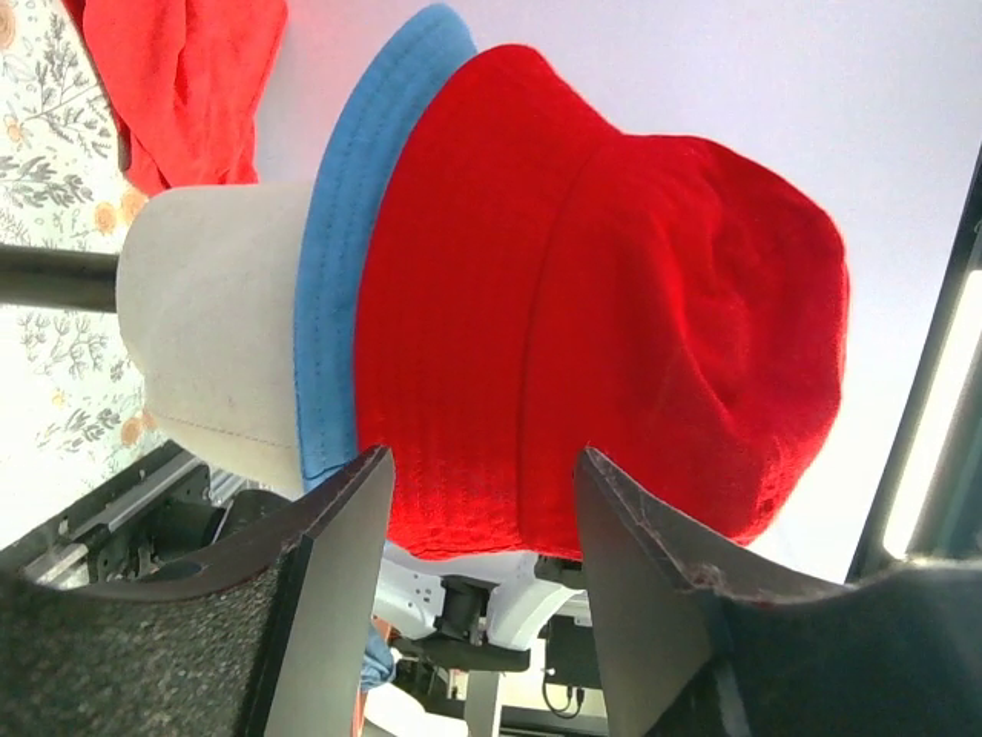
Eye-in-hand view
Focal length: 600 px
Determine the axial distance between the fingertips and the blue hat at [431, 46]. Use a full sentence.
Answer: Along the gripper's pointing direction, the blue hat at [431, 46] lies ahead of the fingertips by 13.4 cm.
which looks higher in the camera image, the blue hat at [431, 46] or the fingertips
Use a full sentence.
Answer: The blue hat at [431, 46] is higher in the camera image.
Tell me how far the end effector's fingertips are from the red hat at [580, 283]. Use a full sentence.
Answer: The gap between the jaw tips and the red hat at [580, 283] is about 7.2 cm.
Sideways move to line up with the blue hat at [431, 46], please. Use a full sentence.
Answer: Measured left/right from the fingertips, the blue hat at [431, 46] sits 1.8 cm to the left.
